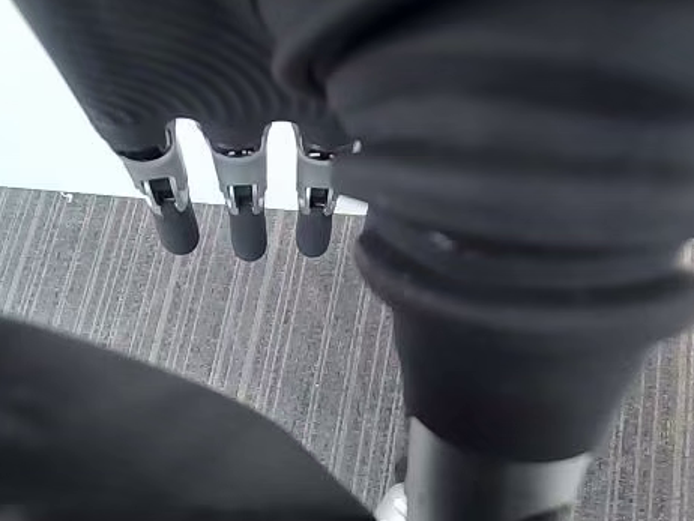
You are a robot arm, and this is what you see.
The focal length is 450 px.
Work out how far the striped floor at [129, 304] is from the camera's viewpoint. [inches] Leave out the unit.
26.7
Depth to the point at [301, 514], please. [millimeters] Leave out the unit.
89
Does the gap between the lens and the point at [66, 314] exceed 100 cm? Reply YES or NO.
NO
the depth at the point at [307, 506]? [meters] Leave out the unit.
0.092
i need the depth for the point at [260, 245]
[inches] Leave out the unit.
7.1
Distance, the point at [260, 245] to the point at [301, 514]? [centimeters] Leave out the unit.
11.1
